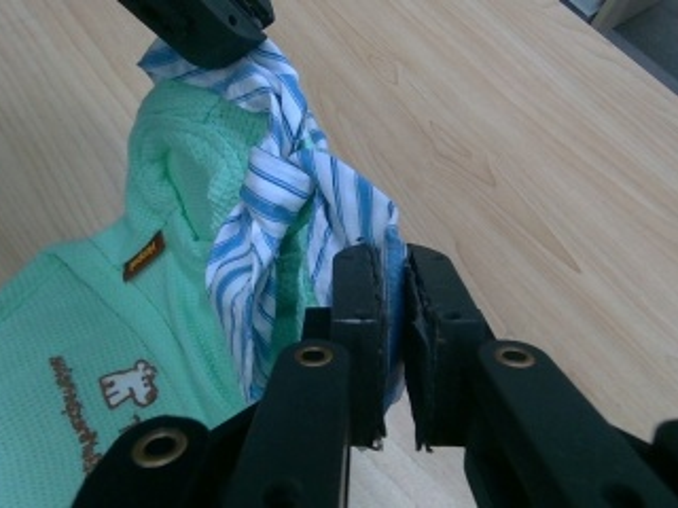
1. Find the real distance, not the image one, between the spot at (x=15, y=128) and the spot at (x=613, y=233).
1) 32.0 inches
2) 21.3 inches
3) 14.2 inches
3
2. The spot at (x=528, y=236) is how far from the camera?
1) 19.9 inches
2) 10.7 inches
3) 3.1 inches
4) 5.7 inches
2
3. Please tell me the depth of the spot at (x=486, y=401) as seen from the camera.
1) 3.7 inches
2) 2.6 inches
2
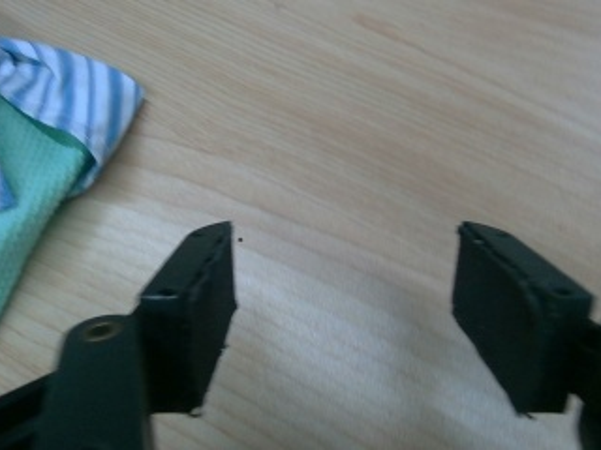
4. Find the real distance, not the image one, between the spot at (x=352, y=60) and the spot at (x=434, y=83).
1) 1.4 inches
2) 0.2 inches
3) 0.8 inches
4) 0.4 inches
1
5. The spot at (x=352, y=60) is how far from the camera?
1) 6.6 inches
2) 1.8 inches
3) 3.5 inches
1
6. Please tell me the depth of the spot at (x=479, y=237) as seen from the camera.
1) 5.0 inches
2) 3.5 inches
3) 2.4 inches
2
